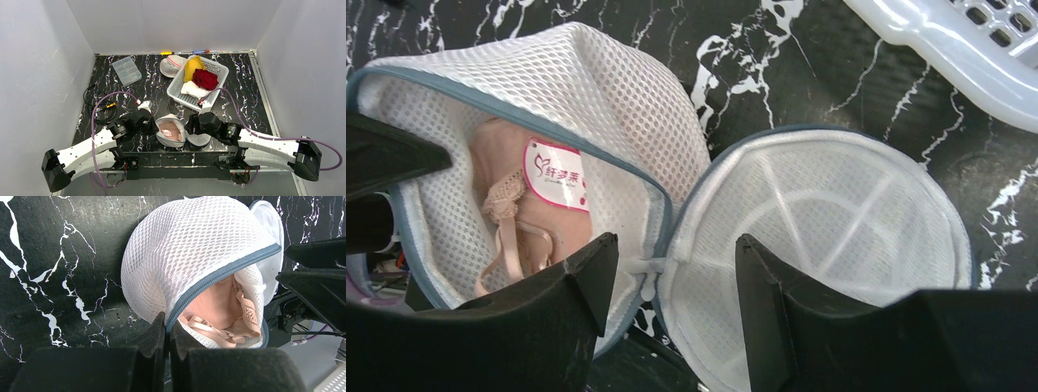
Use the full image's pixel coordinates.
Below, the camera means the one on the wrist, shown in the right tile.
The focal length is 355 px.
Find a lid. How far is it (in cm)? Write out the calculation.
Pixel: (836, 221)
Endpoints: (660, 306), (931, 178)
Span in pixels = √((931 - 660)² + (306 - 178)²) = 300 px
Actual span ≈ 15.5 cm
Distance = focal length · actual span / span in pixels = 355 · 15.5 / 300 = 18.3 cm
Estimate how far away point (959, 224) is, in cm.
17.4
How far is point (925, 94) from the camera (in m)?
0.190
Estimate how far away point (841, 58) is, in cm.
20.6
